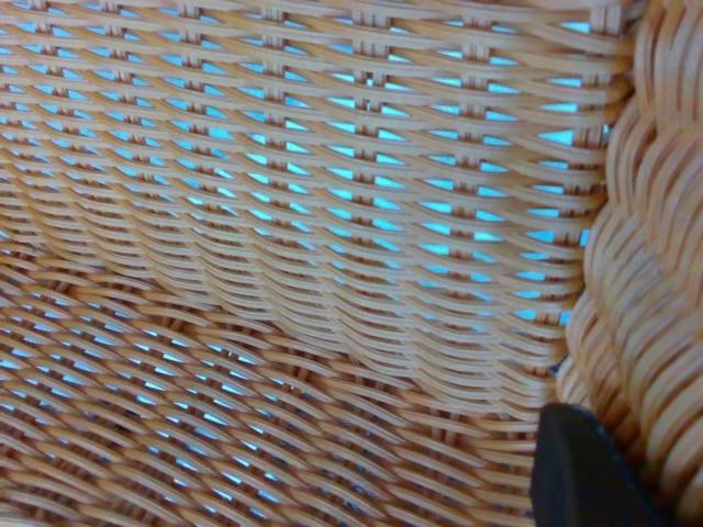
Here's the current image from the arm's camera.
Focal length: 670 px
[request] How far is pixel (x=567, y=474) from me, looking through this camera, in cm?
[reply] 9.9 centimetres
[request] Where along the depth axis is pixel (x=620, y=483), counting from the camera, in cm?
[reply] 9.5 centimetres
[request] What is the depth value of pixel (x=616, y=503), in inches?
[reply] 3.6 inches
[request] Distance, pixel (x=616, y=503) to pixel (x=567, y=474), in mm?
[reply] 9 millimetres
